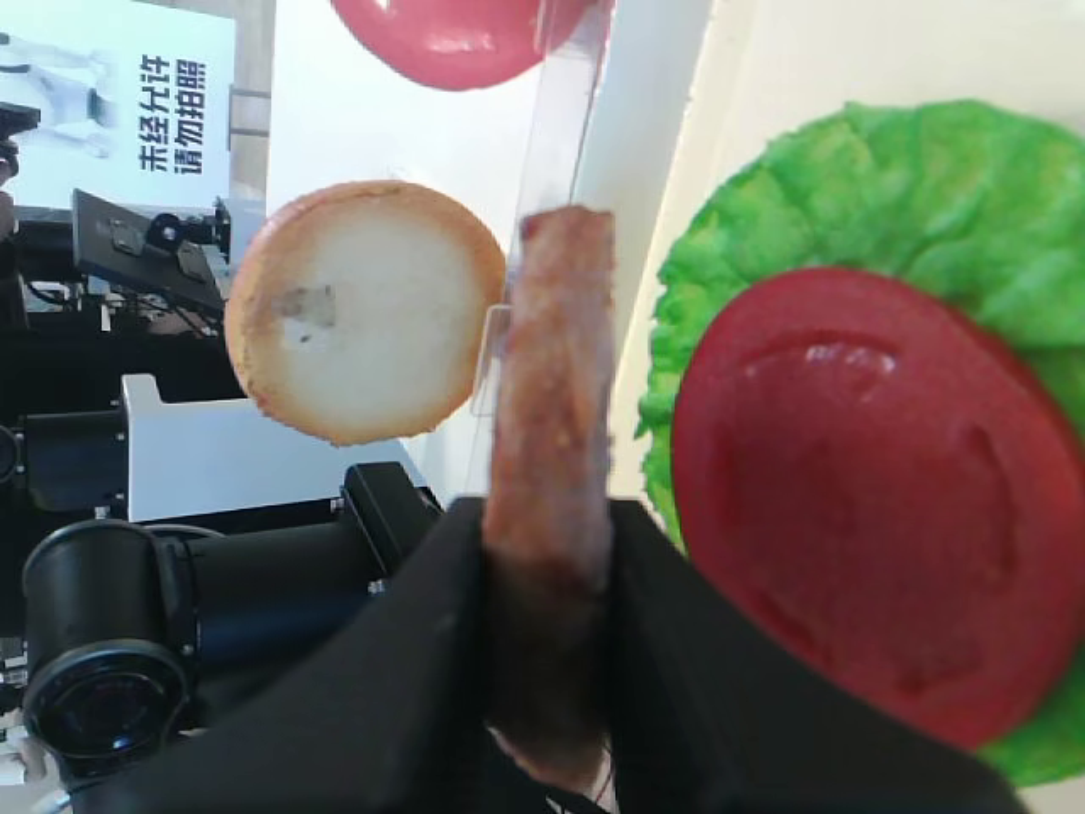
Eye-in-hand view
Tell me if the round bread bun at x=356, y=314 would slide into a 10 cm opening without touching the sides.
yes
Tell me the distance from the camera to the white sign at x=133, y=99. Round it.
approx. 280 cm
